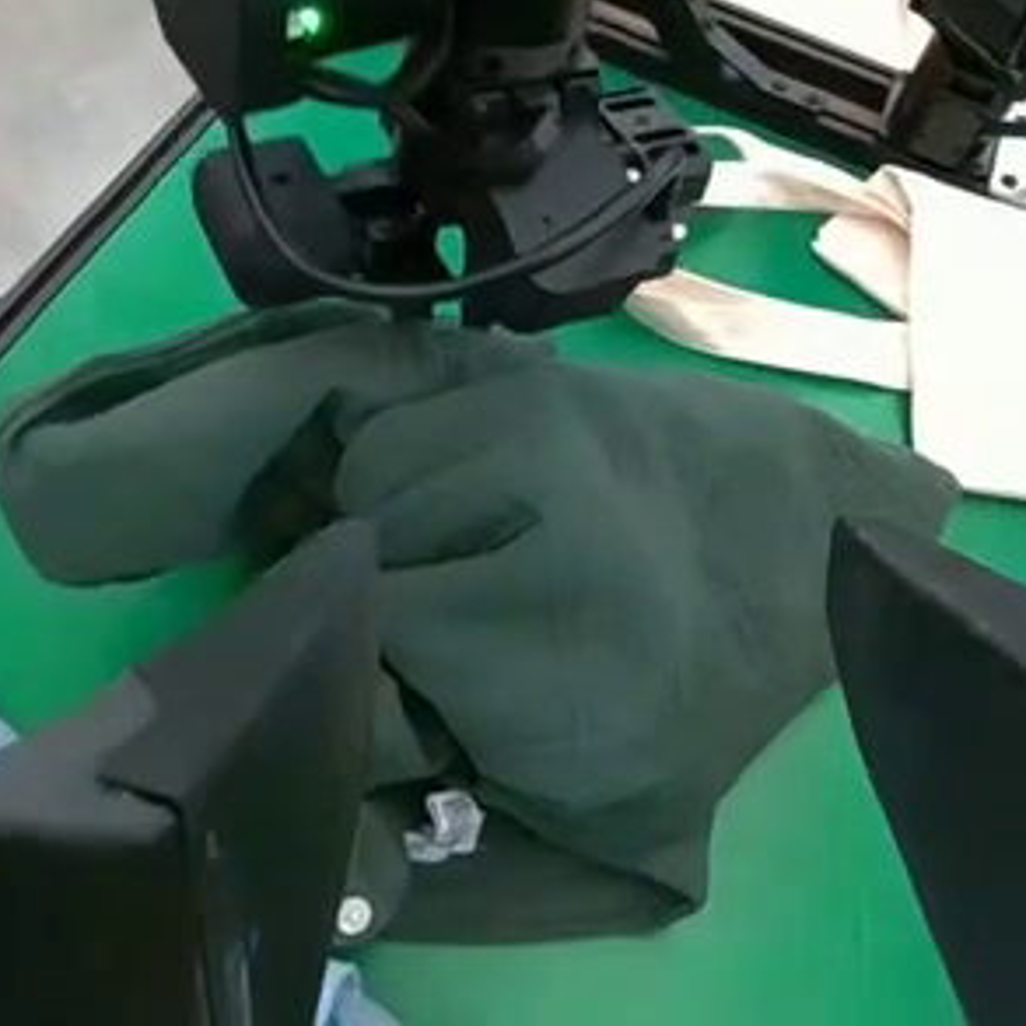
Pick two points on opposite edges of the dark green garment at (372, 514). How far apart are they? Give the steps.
Real size ~ 26.5 cm
Opposite edges: (122, 354), (750, 756)
Apparent size = sqrt((750 - 122)**2 + (756 - 354)**2) = 746 px
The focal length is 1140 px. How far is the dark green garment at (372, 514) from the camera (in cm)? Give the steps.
Distance from the camera = focal length * real size / apparent size = 1140 * 26.5 / 746 = 40.5 cm
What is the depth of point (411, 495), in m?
0.373
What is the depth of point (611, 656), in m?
0.380
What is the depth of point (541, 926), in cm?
41.1
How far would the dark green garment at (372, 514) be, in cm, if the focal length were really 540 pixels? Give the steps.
Distance from the camera = focal length * real size / apparent size = 540 * 26.5 / 746 = 19.2 cm
